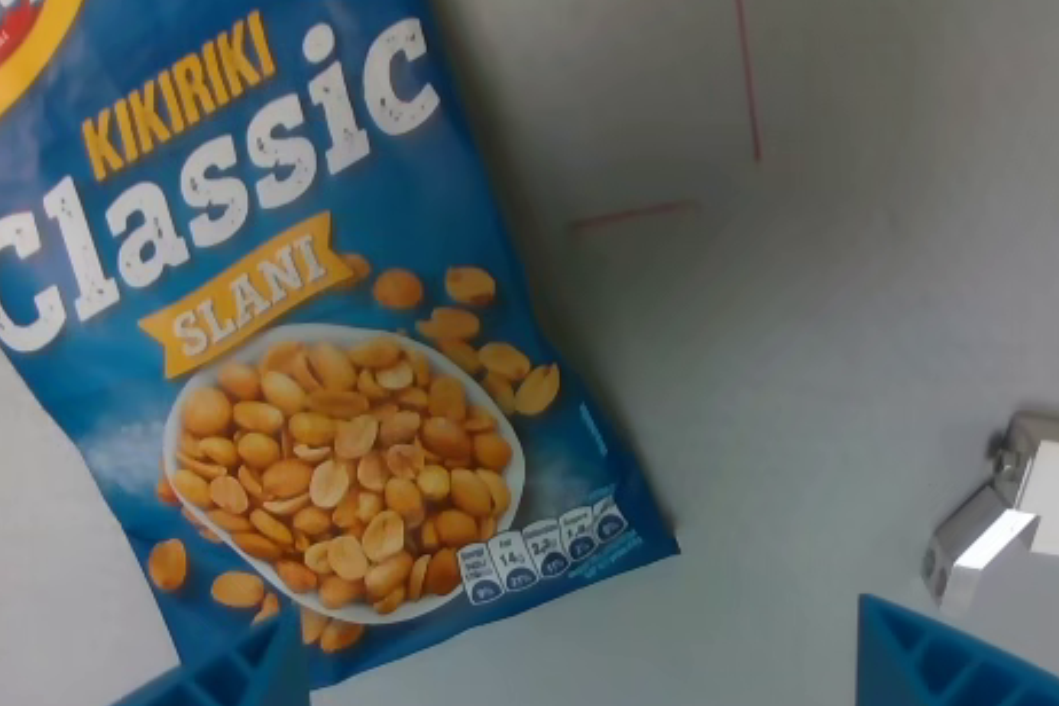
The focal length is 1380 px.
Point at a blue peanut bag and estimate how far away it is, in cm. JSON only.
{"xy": [264, 315], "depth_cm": 27.5}
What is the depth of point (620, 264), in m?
0.288
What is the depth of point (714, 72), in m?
0.272
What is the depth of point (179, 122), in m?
0.262
